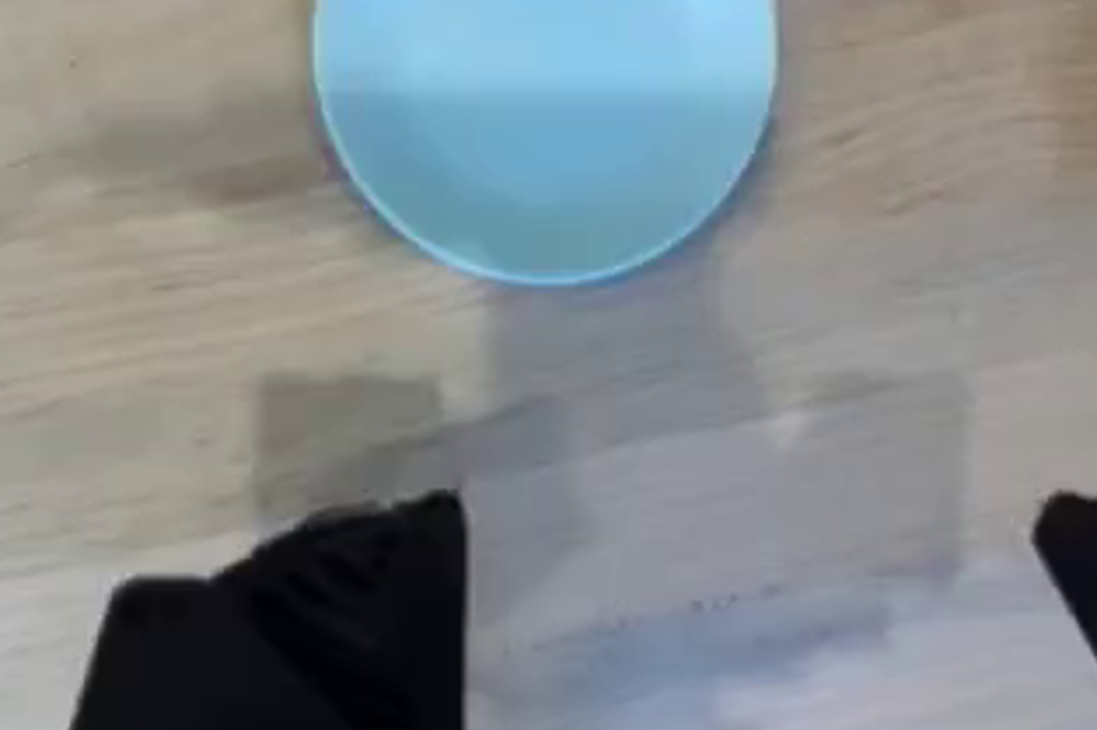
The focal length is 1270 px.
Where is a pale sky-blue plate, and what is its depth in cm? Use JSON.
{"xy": [550, 5], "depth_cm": 31.5}
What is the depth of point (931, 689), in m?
0.35
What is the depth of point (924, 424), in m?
0.34
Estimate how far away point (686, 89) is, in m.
0.32
